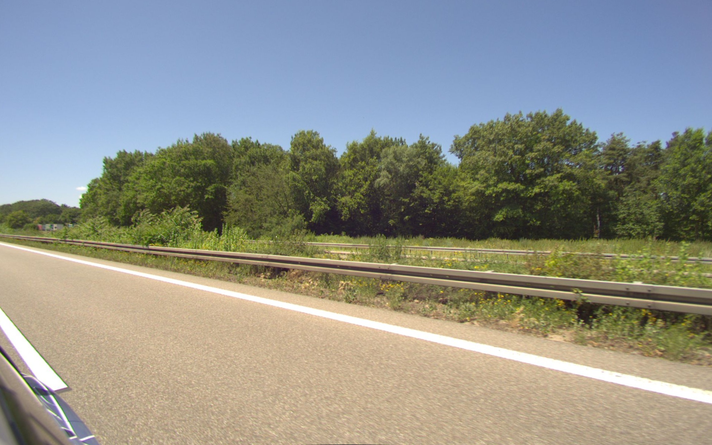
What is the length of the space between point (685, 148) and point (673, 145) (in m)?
8.98

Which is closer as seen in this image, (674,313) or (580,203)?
(674,313)

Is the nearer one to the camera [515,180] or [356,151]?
[515,180]

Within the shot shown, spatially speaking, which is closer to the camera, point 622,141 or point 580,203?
point 580,203

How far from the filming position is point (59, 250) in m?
23.3

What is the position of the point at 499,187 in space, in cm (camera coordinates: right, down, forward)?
(1914, -420, 4754)

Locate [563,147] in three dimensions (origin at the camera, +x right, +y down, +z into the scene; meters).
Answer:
(27.32, -9.19, 47.55)

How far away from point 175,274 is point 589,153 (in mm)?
51290

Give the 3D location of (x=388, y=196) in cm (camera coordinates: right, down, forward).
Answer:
(609, -388, 5957)

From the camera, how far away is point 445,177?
56.2 metres

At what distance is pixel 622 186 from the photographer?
55940 millimetres

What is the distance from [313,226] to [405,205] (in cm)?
1426

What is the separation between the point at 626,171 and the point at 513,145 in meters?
21.6

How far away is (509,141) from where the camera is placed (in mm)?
52117

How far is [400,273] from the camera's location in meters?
7.09

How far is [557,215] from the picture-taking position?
49.0 meters

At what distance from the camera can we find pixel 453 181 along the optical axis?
52832 millimetres

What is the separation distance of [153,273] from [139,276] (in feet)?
1.80

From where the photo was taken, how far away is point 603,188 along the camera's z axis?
5503 centimetres

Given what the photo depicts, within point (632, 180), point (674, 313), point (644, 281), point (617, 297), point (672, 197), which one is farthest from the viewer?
point (632, 180)

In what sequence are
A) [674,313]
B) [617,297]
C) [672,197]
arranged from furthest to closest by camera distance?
[672,197], [617,297], [674,313]

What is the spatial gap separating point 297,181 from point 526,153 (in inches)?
1254

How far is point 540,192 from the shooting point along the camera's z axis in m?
50.1
